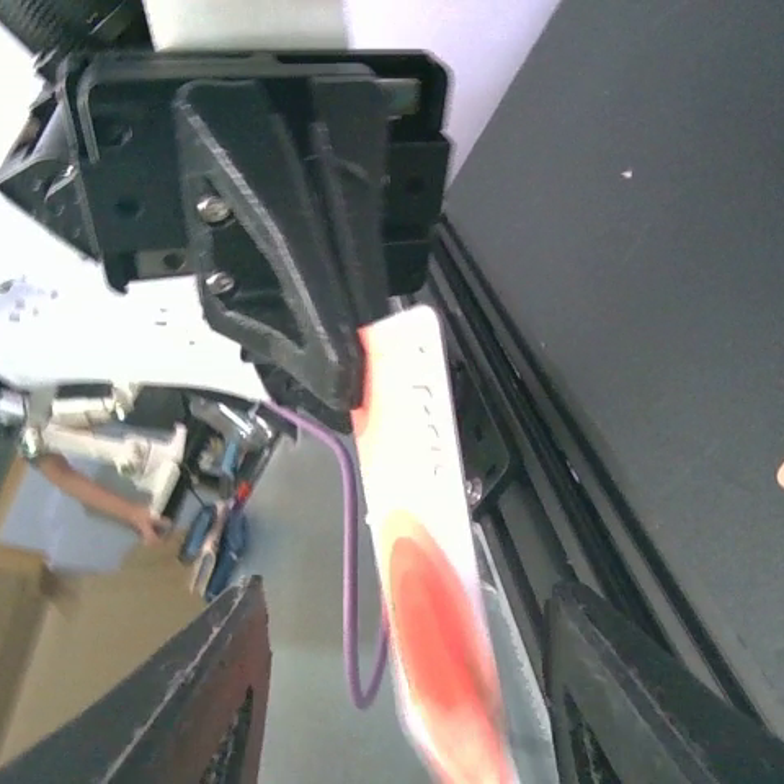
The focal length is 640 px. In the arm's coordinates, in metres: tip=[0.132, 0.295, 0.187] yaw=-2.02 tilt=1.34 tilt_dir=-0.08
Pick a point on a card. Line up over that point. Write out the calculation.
Card: at (420, 490)
Where the gripper would land: (458, 628)
Error right in the image ≈ 0.003 m
Error up in the image ≈ 0.020 m
Image right, in the arm's axes = (cos(yaw), sin(yaw)) = (cos(-2.02), sin(-2.02)) = (-0.434, -0.901)
Image up, in the arm's axes = (-sin(yaw), cos(yaw)) = (0.901, -0.434)
Move = error right × image right + error up × image up = 0.003 × (-0.434, -0.901) + 0.020 × (0.901, -0.434) = (0.017, -0.011) m
Target = tip + move = (0.132, 0.295) + (0.017, -0.011) = (0.149, 0.284) m
Distance to move = √(0.017² + (-0.011)²) = 0.02025 m
Already lined up (within 0.02 m)? 0.02025 ≥ 0.02, so no
